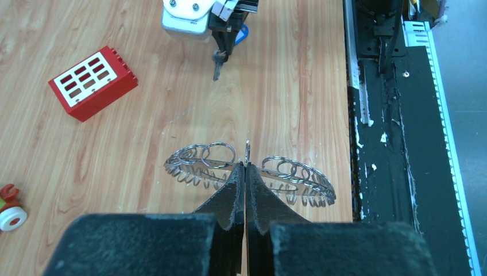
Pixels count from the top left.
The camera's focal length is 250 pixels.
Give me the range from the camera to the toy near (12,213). Close to 30.0cm.
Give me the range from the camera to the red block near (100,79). Close to 34.0cm.
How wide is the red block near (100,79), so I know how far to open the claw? Around 6.9cm across.
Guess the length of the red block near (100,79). It's 9.9cm long.
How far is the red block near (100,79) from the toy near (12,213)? It comes to 19.7cm.
